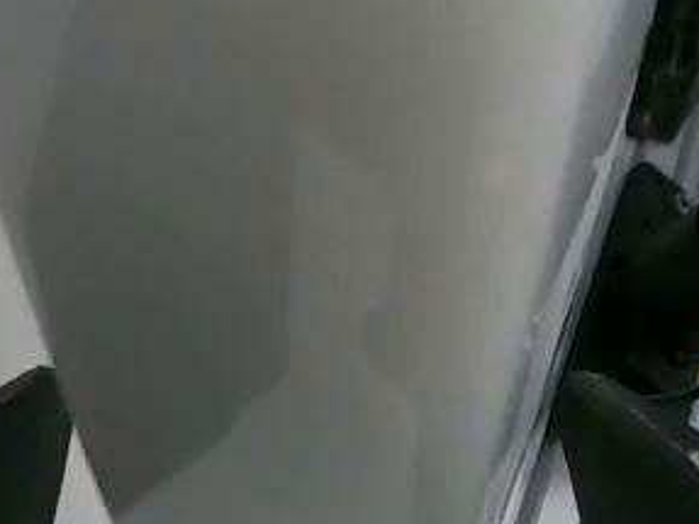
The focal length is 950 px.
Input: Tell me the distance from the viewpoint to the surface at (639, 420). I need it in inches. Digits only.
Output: 5
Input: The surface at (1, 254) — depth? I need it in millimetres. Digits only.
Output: 344
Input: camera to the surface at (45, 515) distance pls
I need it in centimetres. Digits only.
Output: 14
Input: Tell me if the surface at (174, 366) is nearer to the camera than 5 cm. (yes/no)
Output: no
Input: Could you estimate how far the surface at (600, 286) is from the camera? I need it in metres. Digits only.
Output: 0.48
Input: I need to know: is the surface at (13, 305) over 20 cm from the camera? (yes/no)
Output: yes
